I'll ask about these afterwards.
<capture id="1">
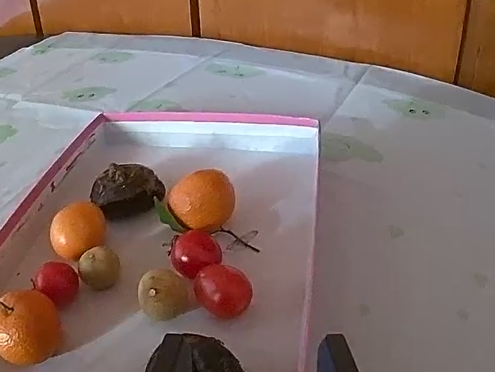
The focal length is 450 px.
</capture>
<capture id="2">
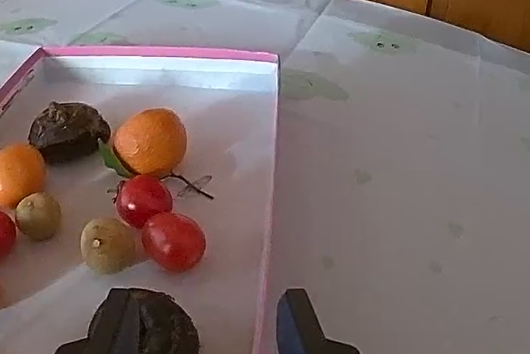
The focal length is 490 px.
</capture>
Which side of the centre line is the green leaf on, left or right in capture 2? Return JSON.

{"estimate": "left"}

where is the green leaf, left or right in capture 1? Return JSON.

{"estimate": "left"}

